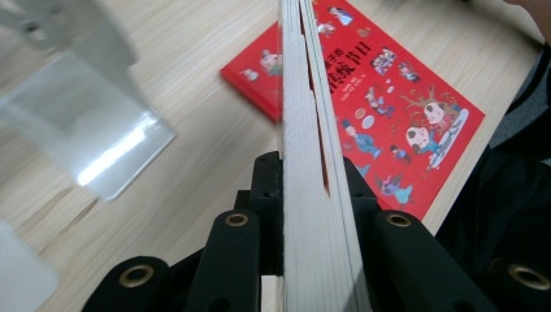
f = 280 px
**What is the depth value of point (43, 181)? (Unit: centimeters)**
About 23.8 cm

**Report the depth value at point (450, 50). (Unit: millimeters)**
About 350 mm

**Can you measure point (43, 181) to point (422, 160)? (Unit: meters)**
About 0.354 m

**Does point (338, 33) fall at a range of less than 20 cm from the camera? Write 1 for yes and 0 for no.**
0

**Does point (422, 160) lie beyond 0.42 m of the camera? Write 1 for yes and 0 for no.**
0

